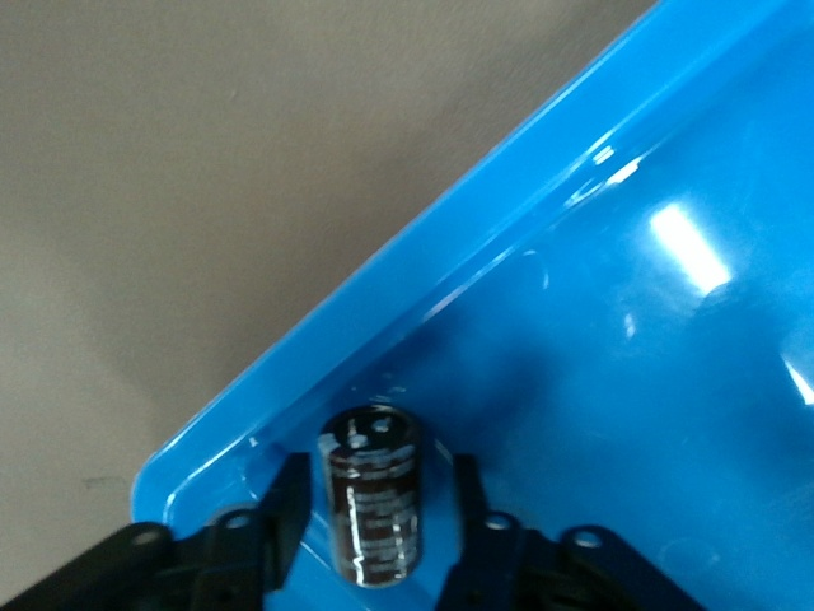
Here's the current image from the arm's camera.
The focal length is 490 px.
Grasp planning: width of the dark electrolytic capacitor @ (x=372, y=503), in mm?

26

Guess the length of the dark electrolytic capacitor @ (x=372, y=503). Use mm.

53

